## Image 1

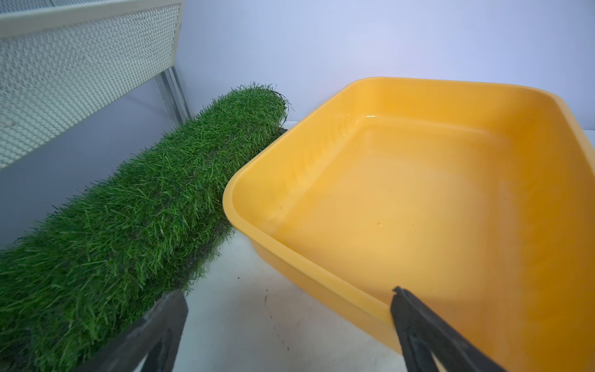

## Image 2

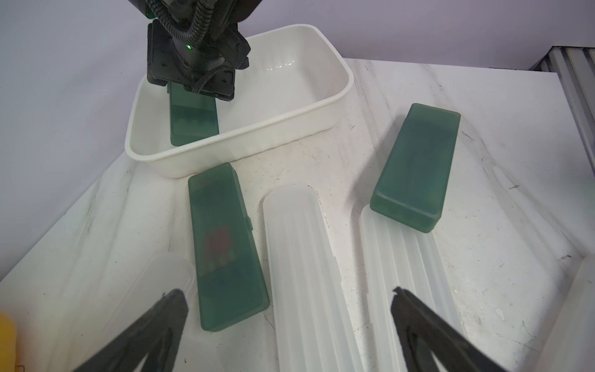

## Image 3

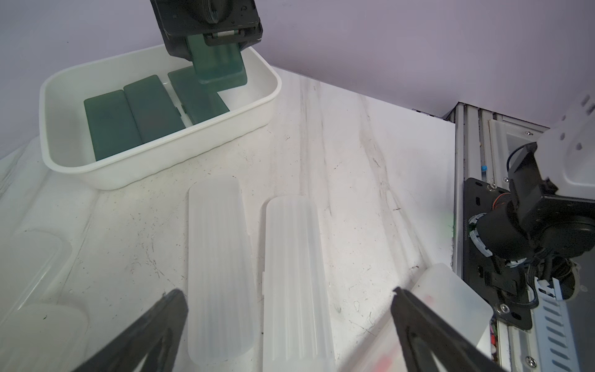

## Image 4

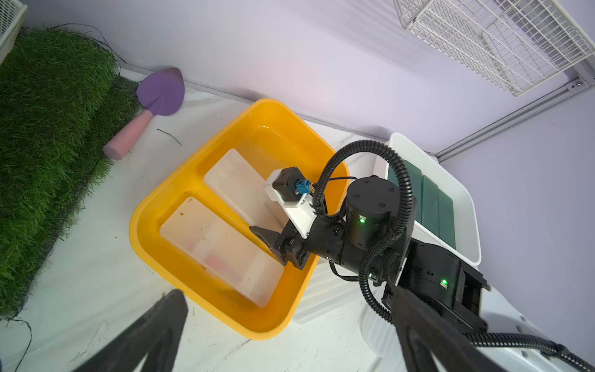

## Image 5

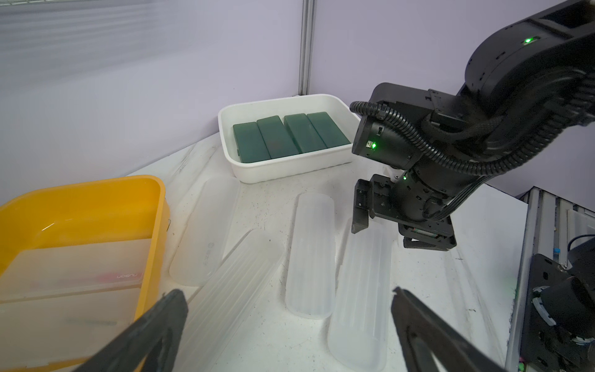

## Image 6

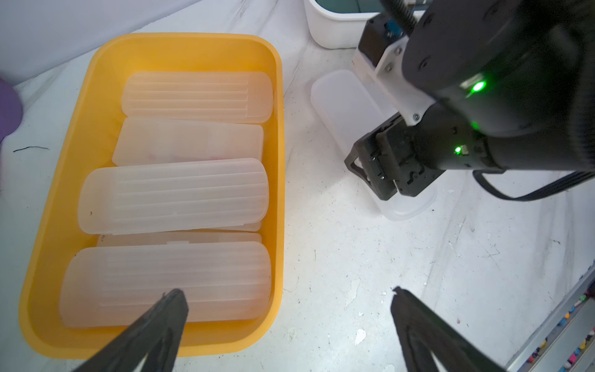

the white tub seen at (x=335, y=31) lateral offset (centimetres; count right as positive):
7
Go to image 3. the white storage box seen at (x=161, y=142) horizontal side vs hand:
left
